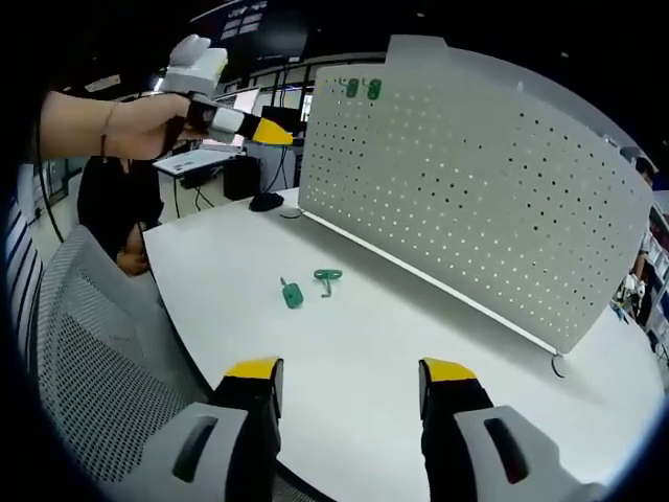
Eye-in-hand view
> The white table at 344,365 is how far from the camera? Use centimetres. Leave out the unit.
22.8
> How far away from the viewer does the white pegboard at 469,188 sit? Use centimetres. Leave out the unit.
29.4
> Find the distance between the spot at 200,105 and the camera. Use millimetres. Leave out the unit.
150
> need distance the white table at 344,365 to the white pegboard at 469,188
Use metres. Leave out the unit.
0.306
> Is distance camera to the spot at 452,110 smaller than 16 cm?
nope
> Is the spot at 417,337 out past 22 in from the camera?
nope
